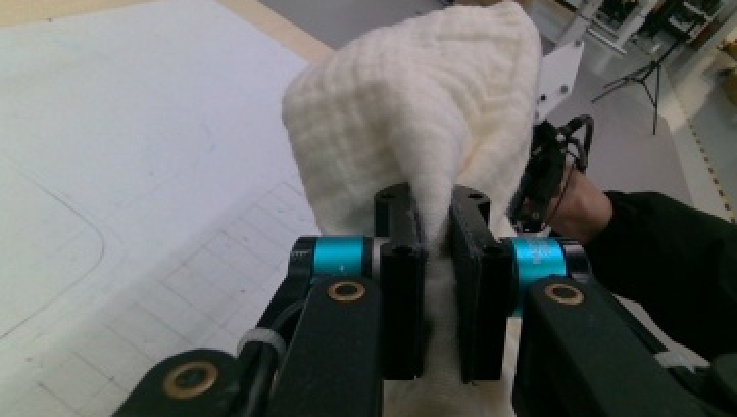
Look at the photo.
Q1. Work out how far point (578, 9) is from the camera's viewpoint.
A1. 335.3 cm

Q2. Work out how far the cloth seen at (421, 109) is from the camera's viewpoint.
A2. 11.1 cm

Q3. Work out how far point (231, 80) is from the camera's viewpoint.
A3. 45.6 cm

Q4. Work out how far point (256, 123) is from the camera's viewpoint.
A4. 42.6 cm

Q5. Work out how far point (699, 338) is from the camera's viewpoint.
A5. 39.8 cm

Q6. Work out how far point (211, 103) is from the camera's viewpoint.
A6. 41.9 cm

